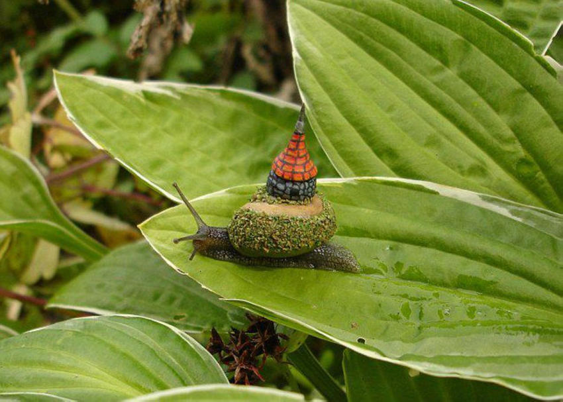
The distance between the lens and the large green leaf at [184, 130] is 10.3 inches.
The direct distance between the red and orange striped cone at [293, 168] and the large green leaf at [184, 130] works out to 2.2 inches.
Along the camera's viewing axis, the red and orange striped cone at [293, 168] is 8.6 inches out.
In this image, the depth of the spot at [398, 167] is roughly 9.5 inches.
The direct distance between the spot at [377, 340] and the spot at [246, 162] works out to 3.2 inches.
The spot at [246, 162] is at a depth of 10.3 inches.
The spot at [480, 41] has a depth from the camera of 9.2 inches.
